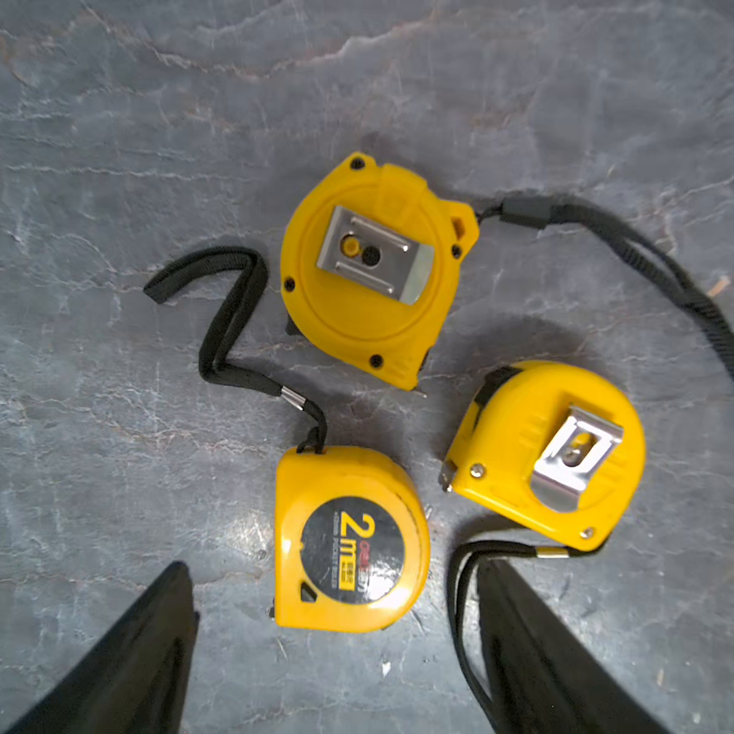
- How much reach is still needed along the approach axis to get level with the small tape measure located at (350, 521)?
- about 0.038 meters
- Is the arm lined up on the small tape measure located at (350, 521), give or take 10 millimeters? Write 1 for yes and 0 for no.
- 0
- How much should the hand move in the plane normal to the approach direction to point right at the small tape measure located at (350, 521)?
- 0.007 meters to the right; 0.021 meters down
